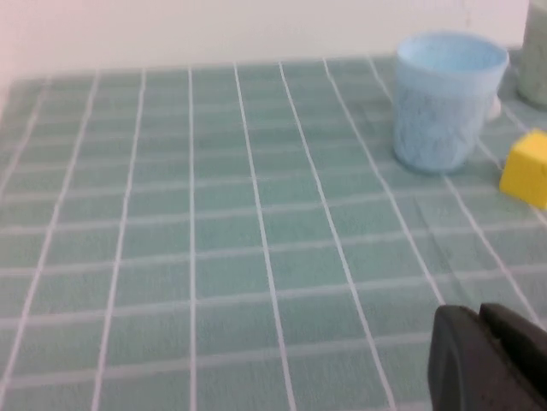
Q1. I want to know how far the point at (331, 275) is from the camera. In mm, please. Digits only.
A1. 326

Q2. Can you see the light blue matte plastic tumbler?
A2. yes

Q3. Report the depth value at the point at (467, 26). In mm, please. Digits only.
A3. 591

